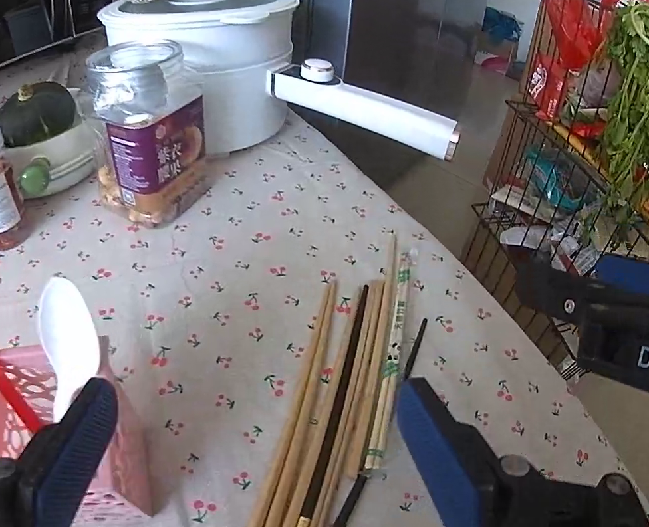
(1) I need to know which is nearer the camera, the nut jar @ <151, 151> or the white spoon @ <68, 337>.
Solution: white spoon
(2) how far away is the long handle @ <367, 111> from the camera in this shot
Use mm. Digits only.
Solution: 385
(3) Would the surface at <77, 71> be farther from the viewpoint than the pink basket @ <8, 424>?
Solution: yes
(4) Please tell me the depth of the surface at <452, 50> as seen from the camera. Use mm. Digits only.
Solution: 912
